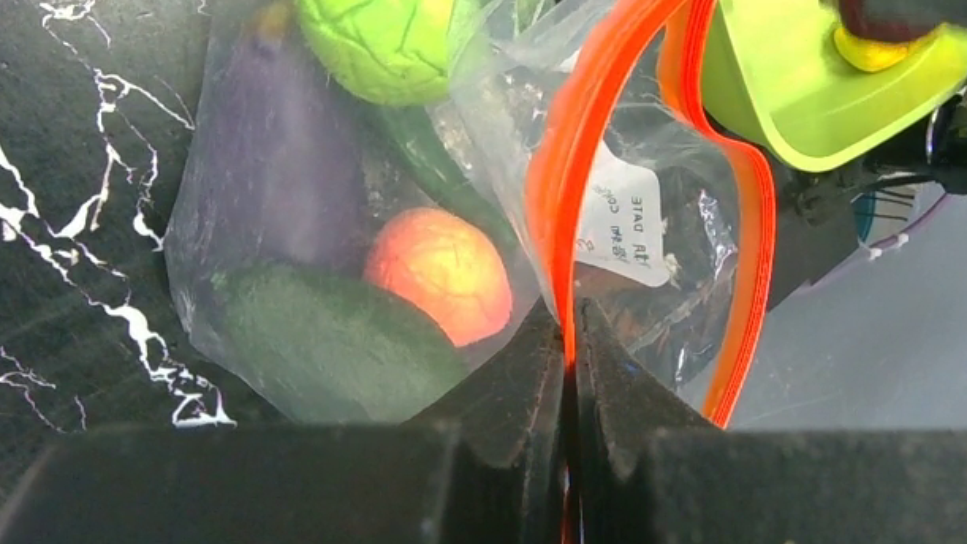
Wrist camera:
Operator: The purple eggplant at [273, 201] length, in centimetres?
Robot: 10.5
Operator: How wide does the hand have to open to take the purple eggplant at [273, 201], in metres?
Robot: 0.072
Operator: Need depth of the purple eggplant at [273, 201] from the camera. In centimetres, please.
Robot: 30.2
